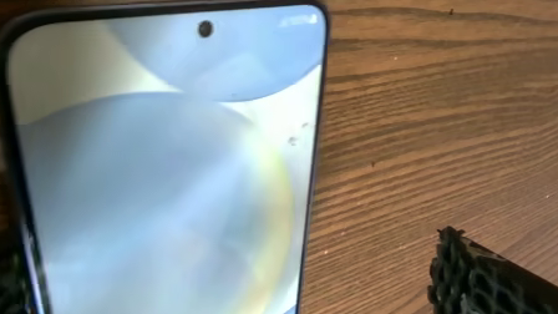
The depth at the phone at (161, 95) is 4 inches.
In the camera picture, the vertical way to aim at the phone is up.
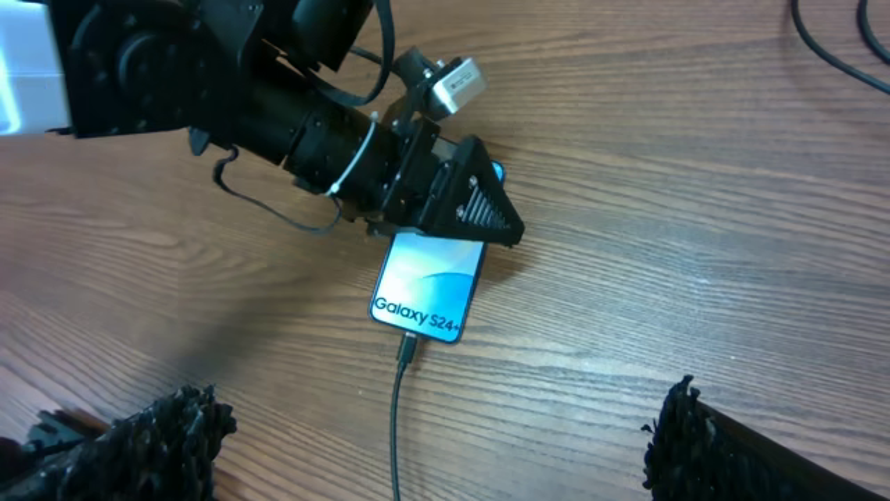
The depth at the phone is 14 inches.
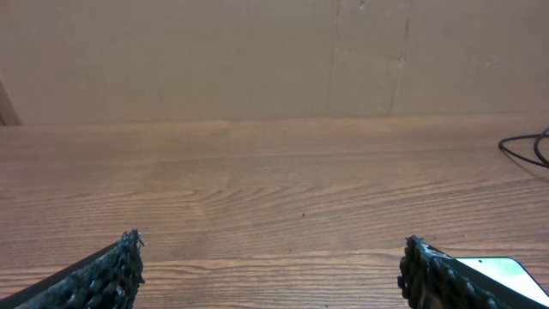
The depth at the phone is 11 inches.
